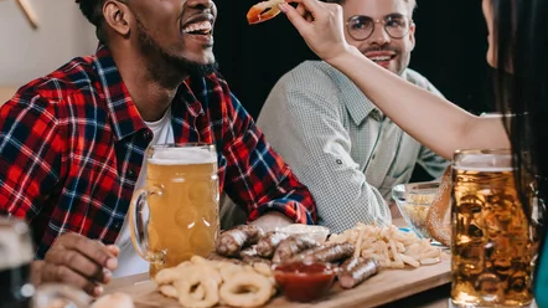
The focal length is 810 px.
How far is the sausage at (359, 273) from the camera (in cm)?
131.5
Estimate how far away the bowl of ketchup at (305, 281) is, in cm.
120.1
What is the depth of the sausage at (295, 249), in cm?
138.8
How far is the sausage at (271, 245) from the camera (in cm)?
145.9
